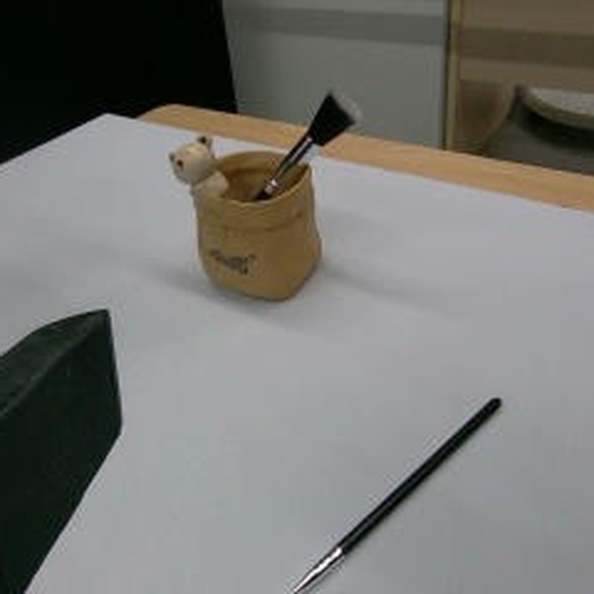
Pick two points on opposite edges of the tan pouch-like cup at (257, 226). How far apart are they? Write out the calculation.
Physical size ~ 10.3 cm
Endpoints: (250, 151), (265, 299)
Size in pixels = sqrt((265 - 250)**2 + (299 - 151)**2) = 149 px
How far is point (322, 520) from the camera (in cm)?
24.2
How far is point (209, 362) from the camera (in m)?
0.33
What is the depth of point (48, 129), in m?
1.31
